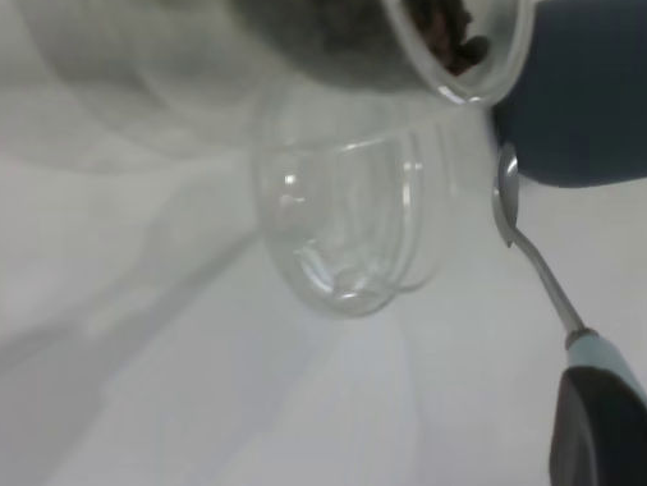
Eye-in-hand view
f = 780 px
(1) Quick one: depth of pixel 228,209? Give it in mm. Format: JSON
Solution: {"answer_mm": 223}
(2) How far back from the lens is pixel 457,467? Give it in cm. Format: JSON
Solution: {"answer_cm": 34.0}
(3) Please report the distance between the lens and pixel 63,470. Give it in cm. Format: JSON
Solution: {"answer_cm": 17.8}
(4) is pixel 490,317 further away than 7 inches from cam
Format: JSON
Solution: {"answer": true}
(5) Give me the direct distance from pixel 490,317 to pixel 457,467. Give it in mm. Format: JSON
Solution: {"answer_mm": 73}
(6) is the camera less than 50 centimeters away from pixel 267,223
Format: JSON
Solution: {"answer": true}
